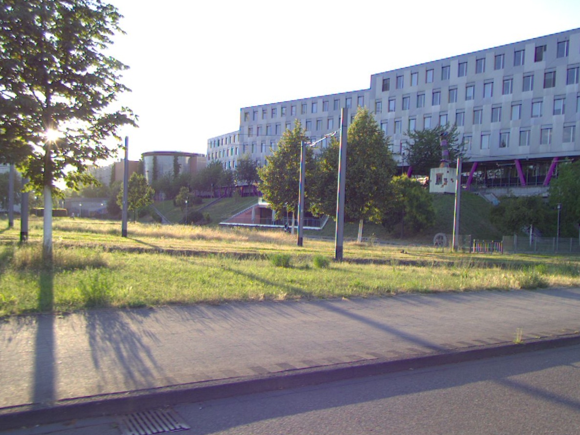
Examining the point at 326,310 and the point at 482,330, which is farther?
the point at 326,310

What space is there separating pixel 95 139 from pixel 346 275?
779cm

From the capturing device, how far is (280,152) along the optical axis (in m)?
42.3

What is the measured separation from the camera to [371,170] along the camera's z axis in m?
37.6

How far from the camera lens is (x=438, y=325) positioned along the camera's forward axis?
25.2 ft

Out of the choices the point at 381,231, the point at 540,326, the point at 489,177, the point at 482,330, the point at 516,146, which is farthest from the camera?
the point at 489,177

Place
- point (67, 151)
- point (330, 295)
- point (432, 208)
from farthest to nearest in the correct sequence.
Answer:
point (432, 208) > point (67, 151) > point (330, 295)

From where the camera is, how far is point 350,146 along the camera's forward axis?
3873cm

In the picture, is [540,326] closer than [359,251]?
Yes

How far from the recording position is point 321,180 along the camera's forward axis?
40230 millimetres

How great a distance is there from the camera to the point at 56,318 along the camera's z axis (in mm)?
6304

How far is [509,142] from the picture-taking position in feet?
240

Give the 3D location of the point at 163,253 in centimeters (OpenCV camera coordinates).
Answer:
(-503, 136, 1883)

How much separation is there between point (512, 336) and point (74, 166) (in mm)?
11867

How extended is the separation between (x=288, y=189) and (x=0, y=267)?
31114 millimetres

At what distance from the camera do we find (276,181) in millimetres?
41765

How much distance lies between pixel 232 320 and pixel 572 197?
4903cm

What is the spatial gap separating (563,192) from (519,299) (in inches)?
1719

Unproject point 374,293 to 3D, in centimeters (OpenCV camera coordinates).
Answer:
(175, 153, 1016)

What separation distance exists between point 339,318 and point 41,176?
28.6ft

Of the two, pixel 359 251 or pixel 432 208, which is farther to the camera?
pixel 432 208

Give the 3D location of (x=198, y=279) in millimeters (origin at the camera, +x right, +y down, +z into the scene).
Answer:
(-2014, 1310, 10366)

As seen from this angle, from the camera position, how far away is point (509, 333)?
7100mm
